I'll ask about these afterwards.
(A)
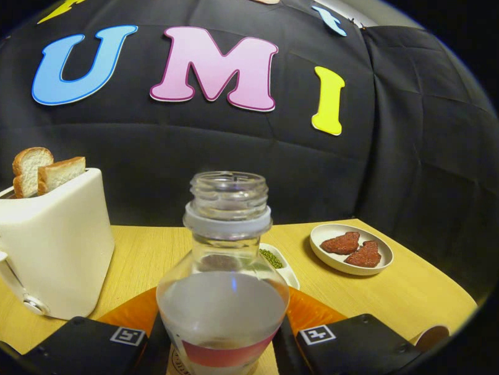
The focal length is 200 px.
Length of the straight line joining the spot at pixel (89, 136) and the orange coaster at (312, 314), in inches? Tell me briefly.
Looks like 21.9 in.
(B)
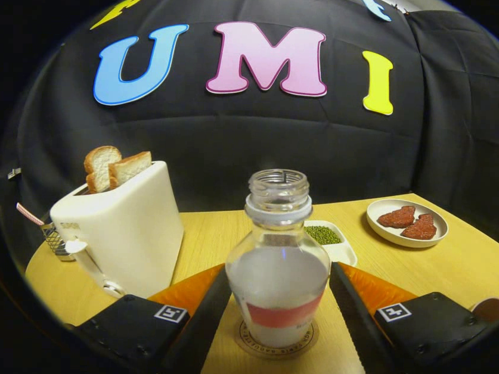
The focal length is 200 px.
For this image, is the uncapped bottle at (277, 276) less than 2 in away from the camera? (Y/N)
N
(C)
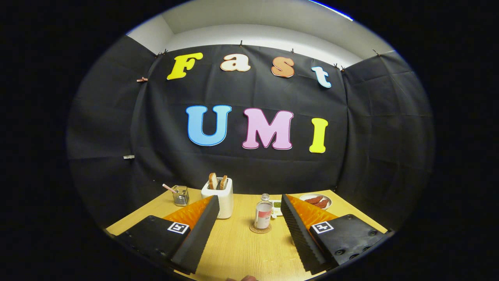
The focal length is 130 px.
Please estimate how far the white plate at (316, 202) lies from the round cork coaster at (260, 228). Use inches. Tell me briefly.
That's roughly 15.7 in.
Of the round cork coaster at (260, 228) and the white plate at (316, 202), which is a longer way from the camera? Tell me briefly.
The white plate is the more distant one.
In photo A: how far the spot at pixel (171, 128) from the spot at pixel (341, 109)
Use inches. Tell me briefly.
Close to 25.8 in.
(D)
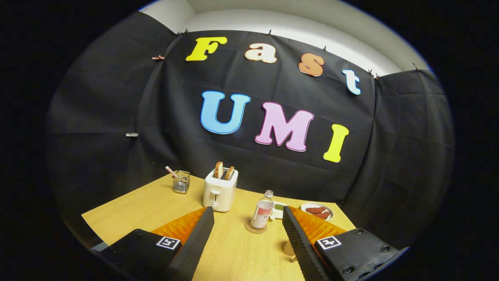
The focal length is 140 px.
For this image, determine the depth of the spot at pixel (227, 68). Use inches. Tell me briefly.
It's 35.2 in away.
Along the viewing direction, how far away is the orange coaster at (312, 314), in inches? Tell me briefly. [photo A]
Estimated at 3.3 in.
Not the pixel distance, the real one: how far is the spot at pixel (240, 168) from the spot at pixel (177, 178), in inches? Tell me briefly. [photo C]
The distance is about 18.9 in.
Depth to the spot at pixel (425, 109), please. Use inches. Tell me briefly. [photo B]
23.2 in from the camera.
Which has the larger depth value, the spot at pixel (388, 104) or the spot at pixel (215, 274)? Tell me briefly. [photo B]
I'd go with the spot at pixel (388, 104).
